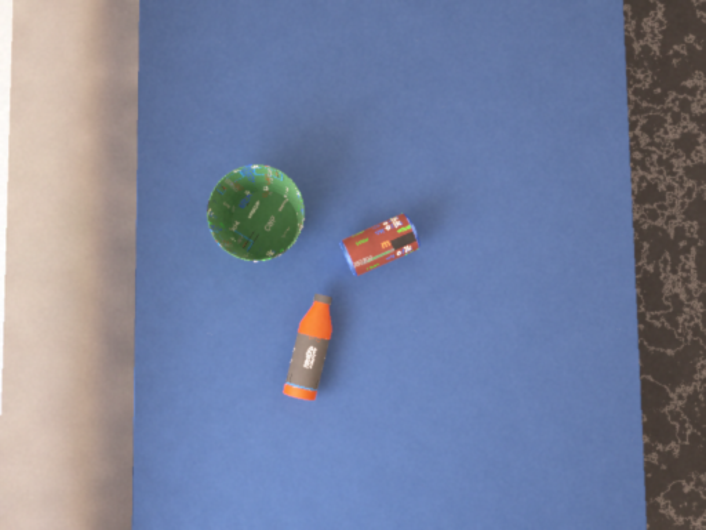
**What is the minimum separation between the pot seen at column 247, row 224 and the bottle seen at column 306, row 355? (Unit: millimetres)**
86 mm

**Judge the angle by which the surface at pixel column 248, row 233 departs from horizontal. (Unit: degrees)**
0°

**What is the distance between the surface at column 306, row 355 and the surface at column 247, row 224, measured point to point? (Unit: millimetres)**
251 mm

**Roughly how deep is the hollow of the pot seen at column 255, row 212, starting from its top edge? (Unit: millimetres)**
118 mm

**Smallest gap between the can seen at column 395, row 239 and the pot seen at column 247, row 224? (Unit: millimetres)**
70 mm

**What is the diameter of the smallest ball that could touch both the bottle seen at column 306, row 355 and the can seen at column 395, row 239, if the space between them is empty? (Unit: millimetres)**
52 mm

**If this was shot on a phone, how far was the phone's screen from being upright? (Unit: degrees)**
85°

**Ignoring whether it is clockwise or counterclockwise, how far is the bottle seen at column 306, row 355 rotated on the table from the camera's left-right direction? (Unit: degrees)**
76°

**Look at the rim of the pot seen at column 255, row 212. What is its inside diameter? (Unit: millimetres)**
149 mm

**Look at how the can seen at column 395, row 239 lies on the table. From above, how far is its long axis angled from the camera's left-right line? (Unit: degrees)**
24°

